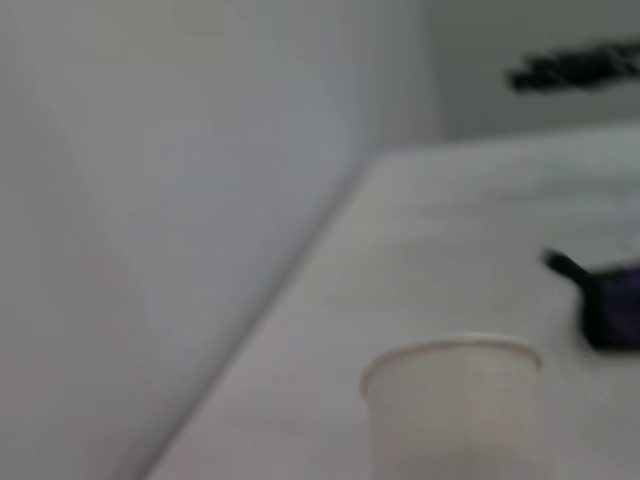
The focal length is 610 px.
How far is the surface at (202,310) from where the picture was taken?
About 55.2 cm

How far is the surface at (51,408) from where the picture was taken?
About 41.8 cm

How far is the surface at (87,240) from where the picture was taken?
About 44.4 cm

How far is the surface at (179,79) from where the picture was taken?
About 52.8 cm

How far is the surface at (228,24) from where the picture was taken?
About 58.9 cm

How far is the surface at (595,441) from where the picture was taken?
About 39.2 cm

